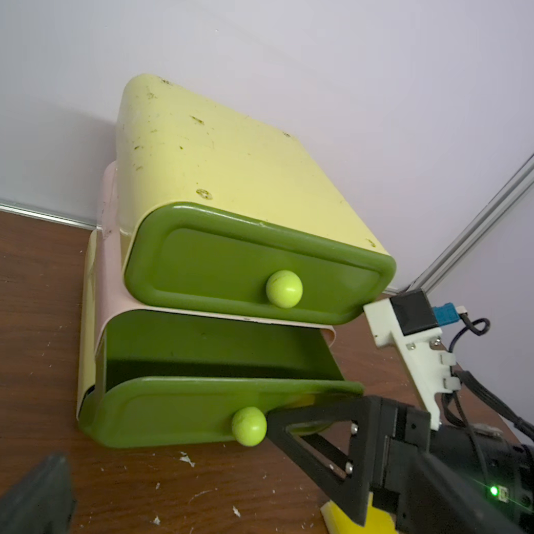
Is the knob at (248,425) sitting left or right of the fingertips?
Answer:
I'm going with right.
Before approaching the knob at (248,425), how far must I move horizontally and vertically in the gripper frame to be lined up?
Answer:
Shift 1.0 cm to the right and 12.0 cm down.
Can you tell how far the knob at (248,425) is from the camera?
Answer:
About 24.2 cm.
